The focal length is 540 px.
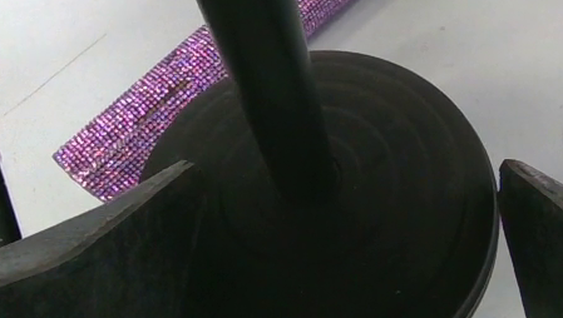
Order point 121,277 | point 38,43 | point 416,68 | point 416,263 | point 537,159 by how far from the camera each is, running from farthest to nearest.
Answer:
point 38,43
point 416,68
point 537,159
point 416,263
point 121,277

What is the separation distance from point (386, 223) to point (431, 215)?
0.038 feet

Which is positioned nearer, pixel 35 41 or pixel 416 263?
pixel 416 263

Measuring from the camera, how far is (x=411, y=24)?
0.293 m

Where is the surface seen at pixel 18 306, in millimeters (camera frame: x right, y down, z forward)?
(-33, 18, 74)

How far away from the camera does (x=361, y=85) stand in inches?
5.93

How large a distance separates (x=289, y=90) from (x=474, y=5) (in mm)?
232

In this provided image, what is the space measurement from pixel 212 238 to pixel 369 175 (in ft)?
0.137

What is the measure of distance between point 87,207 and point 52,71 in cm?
8.7

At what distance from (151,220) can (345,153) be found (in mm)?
51

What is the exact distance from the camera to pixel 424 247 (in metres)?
0.128

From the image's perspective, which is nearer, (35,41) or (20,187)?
(20,187)

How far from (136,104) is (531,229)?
0.181m

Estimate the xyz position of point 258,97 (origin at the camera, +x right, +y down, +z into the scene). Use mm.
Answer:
(-4, -12, 103)

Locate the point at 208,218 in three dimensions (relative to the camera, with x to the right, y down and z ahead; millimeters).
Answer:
(-18, 15, 141)

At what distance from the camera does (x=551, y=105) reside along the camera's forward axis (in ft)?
0.852

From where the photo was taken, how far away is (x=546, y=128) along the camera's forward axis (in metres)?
0.255

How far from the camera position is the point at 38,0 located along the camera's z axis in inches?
13.26

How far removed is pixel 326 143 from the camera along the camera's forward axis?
0.121 m

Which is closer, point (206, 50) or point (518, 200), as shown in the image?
point (518, 200)

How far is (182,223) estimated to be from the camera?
13.7 centimetres

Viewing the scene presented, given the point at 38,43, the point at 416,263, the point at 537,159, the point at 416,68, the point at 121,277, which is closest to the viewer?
the point at 121,277

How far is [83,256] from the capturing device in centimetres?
9.0
